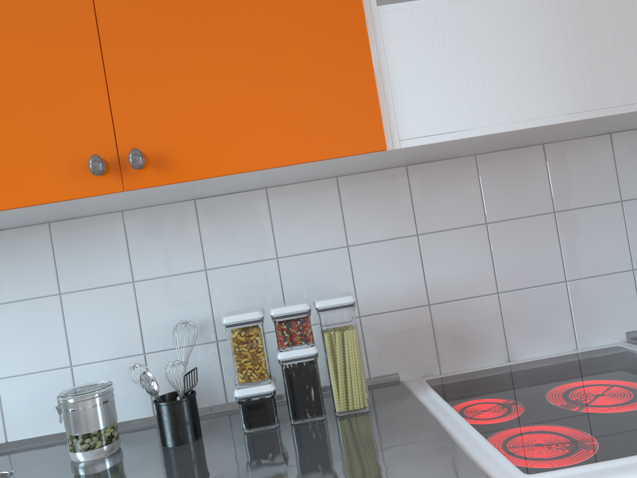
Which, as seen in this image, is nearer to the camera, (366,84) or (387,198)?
(366,84)

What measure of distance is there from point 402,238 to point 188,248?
558mm

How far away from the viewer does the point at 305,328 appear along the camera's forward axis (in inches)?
48.1

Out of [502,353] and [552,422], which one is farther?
[502,353]

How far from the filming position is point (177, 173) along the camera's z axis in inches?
42.0

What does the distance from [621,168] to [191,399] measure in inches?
49.4

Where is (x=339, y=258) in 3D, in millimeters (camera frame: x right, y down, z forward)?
(98, 67, 1438)

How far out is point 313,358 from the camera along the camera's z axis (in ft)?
4.00

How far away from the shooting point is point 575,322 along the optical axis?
1.46 meters

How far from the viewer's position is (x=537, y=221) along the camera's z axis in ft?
4.81

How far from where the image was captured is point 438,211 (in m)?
1.45

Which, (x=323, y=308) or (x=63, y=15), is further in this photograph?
(x=323, y=308)

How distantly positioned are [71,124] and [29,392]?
741mm

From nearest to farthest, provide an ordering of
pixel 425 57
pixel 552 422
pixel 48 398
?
pixel 552 422
pixel 425 57
pixel 48 398

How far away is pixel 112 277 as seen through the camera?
4.63ft

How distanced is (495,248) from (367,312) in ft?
1.25

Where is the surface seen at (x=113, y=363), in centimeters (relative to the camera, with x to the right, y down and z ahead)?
(-48, 33, 141)

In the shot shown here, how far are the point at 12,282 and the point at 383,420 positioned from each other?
0.98 metres

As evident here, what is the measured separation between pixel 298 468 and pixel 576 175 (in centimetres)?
106

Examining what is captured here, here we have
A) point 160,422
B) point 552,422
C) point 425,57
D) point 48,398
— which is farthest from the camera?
point 48,398

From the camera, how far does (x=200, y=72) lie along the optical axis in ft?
3.52

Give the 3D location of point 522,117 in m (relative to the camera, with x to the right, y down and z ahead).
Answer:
(0.45, -0.23, 1.11)

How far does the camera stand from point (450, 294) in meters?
1.45
